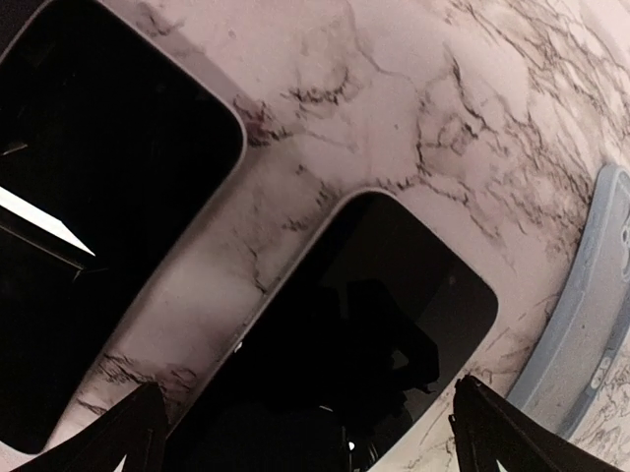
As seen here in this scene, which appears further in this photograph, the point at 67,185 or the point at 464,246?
the point at 464,246

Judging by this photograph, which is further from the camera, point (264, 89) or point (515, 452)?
point (264, 89)

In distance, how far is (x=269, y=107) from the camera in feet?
0.294

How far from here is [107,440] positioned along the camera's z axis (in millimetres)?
60

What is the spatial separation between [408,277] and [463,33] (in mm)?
89

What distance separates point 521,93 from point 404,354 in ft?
0.352

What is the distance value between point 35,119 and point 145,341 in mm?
71

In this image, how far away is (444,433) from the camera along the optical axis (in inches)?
4.75

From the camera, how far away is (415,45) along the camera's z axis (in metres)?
0.096

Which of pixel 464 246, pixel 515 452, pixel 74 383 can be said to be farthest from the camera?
pixel 464 246

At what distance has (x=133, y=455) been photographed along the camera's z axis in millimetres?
75

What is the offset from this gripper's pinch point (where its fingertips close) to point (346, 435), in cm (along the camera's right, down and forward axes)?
(1.3, 1.9, 1.1)

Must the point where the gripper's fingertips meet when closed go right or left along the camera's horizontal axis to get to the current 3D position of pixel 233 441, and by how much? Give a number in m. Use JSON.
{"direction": "left", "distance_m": 0.025}

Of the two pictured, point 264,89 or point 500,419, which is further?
point 264,89

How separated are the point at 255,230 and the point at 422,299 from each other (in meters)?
0.055

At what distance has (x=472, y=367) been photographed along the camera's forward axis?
0.118m

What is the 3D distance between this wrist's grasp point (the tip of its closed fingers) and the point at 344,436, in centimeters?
2.5

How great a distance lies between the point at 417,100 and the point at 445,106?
1.1 cm

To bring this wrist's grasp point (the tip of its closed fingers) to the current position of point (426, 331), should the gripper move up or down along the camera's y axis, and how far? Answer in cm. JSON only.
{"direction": "up", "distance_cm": 2.0}

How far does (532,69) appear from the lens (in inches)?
4.20

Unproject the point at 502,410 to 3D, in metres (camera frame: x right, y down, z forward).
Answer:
(0.050, 0.046, 0.069)

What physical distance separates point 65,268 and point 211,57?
70mm

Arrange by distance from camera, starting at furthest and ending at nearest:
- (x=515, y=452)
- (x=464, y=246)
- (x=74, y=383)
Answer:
(x=464, y=246) > (x=74, y=383) > (x=515, y=452)

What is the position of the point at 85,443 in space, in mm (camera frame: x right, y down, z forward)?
(-51, 48, 55)

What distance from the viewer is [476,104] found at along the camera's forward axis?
103 mm

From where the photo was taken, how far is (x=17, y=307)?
7.1 centimetres

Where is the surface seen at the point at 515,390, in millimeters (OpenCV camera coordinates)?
(97, 73, 126)
